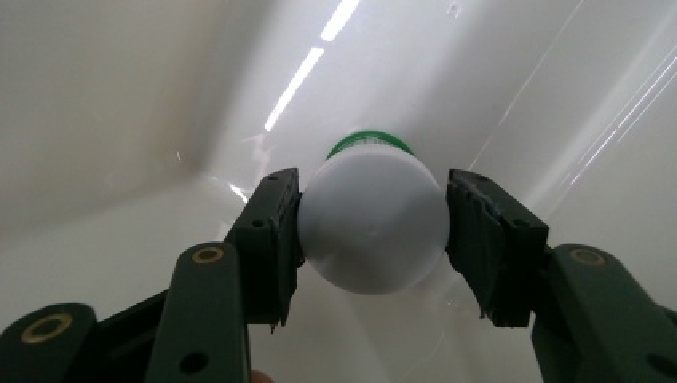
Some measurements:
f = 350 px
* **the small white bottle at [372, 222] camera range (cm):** 8.9
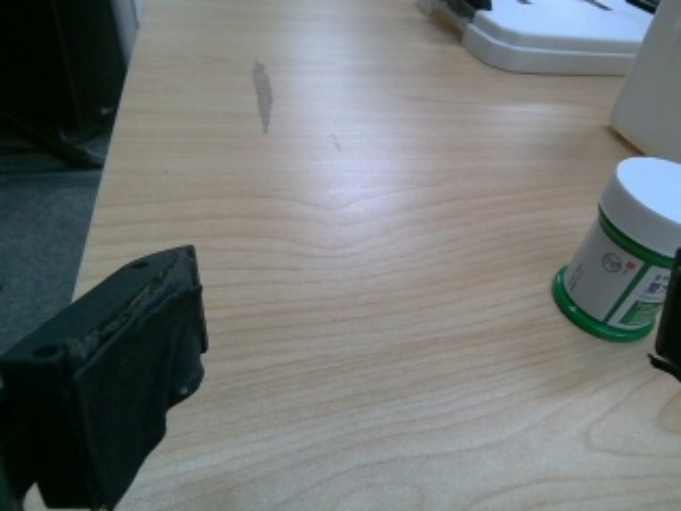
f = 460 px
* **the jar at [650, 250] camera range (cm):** 13.4
